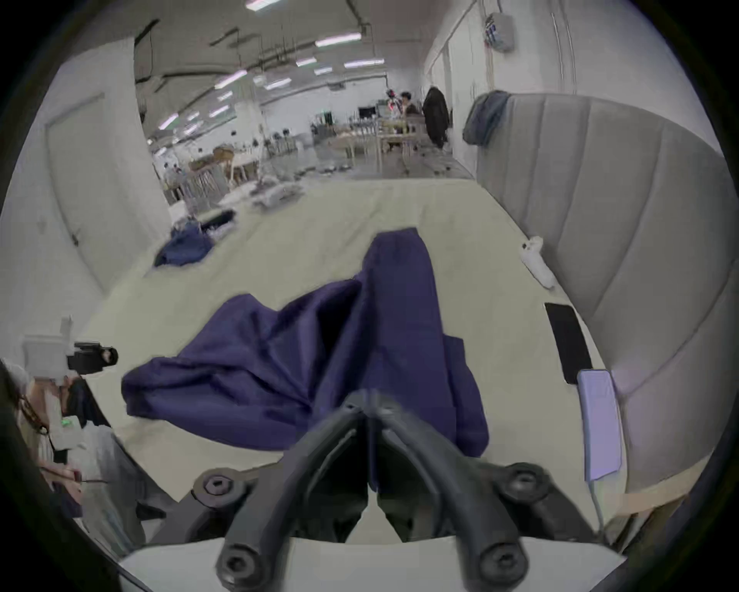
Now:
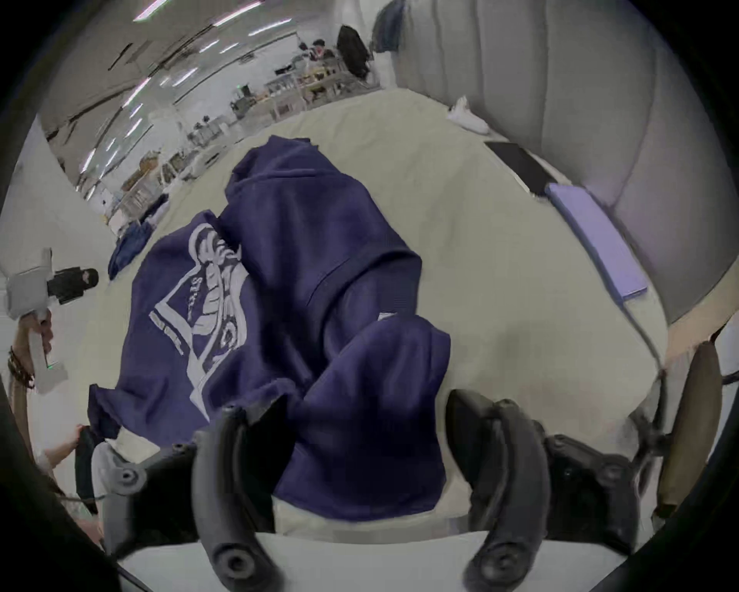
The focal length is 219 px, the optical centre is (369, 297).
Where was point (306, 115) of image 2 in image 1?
[388, 188]
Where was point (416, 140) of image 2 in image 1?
[490, 284]
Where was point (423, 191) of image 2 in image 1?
[483, 360]
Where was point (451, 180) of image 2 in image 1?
[507, 351]
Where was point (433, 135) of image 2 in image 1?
[506, 280]
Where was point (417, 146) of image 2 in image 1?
[490, 294]
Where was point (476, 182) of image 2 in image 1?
[525, 358]
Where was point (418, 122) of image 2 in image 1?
[495, 254]
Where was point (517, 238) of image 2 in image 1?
[534, 422]
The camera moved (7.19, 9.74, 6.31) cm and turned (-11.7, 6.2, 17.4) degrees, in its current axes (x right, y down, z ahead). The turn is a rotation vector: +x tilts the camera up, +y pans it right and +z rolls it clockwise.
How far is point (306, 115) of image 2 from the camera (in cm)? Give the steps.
Match in image 1: (388, 188)
Lens distortion: too large to triangulate
Depth ≈ 52.8 cm
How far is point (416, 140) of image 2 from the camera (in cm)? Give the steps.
Match in image 1: (490, 284)
Lens distortion: too large to triangulate
Depth ≈ 28.1 cm
